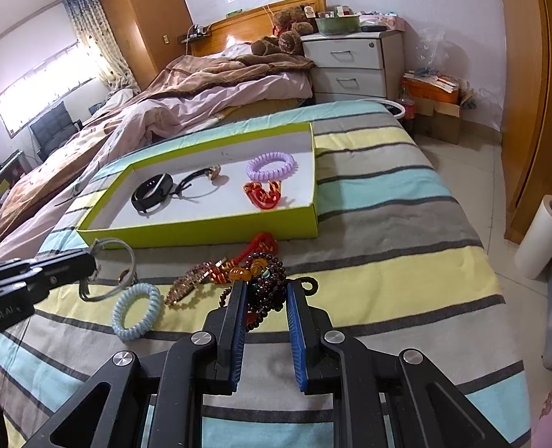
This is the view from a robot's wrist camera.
Query: What distance separates the spot at pixel x=169, y=100 from the camera? Measure in centimetres. No need to be exact. Number only.
Result: 85
Query: Along the viewing direction, how far away is the spot at pixel x=438, y=35? Measure in centimetres. No need to be exact. Number only.
Result: 88
Query: The spot at pixel x=103, y=100 is how far from the camera? Measure in centimetres. No need to be exact. Number only.
Result: 217
Query: Which is nearer to us in this shot, the spot at pixel x=355, y=356 or the spot at pixel x=396, y=67?
Result: spot at pixel x=355, y=356
